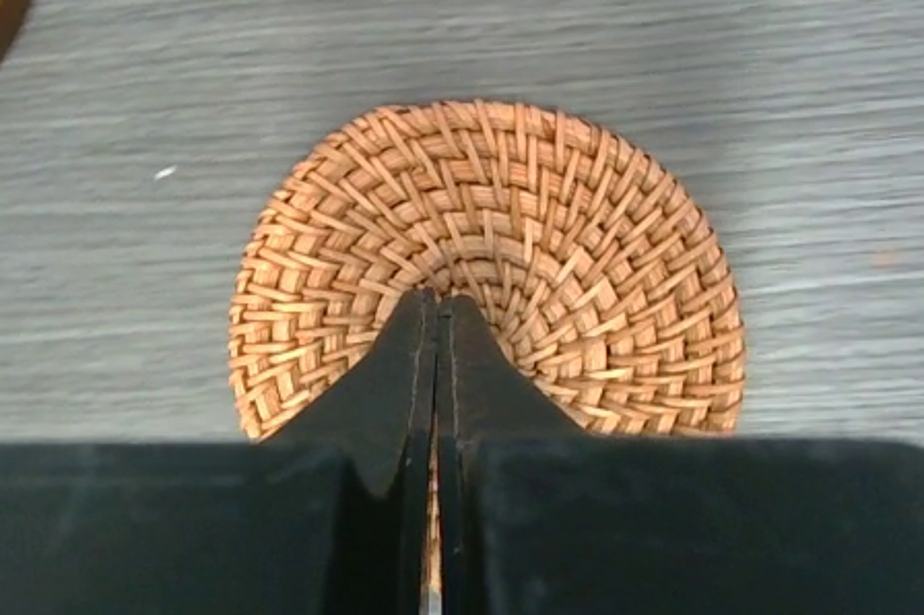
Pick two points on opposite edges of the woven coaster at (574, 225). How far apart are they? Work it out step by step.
Actual span ≈ 9.1 cm
Edges: (239, 268), (728, 266)
Span in the image = sqrt((728 - 239)^2 + (268 - 266)^2) = 489 px
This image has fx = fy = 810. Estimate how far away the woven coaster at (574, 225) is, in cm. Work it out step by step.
Depth = focal length * actual span / span in the image = 810 * 9.1 / 489 = 15.1 cm
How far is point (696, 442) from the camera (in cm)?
3.4
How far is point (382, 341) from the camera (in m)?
0.12
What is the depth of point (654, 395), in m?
0.15
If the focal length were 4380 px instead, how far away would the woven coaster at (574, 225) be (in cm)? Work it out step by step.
Depth = focal length * actual span / span in the image = 4380 * 9.1 / 489 = 81.5 cm
